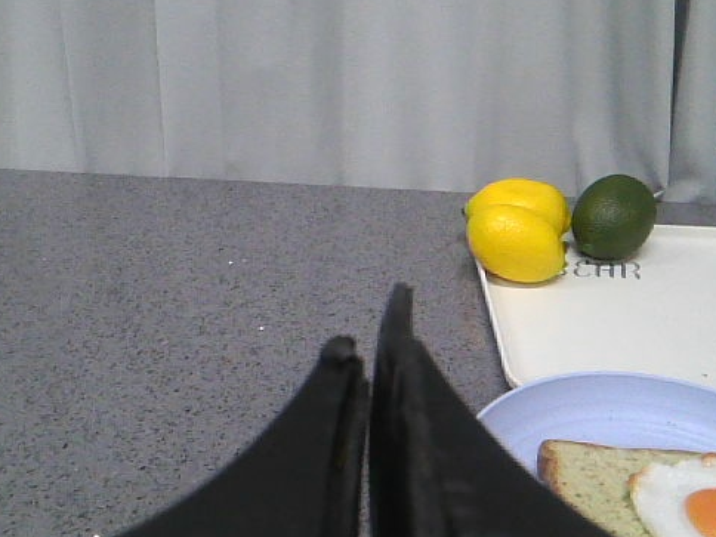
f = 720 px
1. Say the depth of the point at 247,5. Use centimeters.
The camera is 68.0 centimeters from the point at 247,5.
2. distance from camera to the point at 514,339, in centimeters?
Roughly 51.6 centimeters.
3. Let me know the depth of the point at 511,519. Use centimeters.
The depth is 7.0 centimeters.
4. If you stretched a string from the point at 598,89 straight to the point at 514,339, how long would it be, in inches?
I'd say 13.0 inches.
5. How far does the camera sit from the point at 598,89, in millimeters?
It's about 713 millimeters away.
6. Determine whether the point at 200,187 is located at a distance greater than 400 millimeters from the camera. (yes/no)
yes
